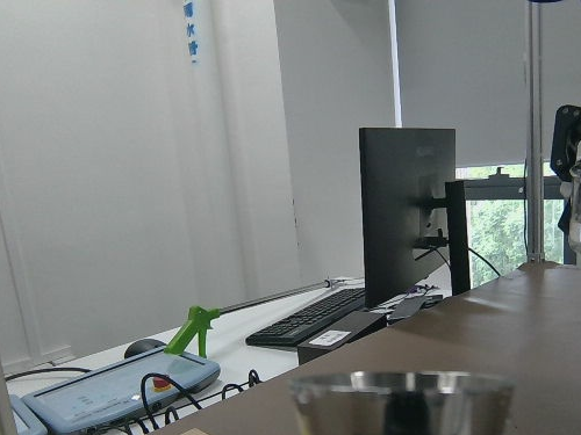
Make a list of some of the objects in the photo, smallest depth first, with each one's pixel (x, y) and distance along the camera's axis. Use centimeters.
1. black computer monitor: [404, 172], 104.7 cm
2. black box: [354, 325], 109.9 cm
3. green clamp: [199, 319], 113.5 cm
4. black computer mouse: [138, 347], 119.1 cm
5. black keyboard: [299, 326], 125.3 cm

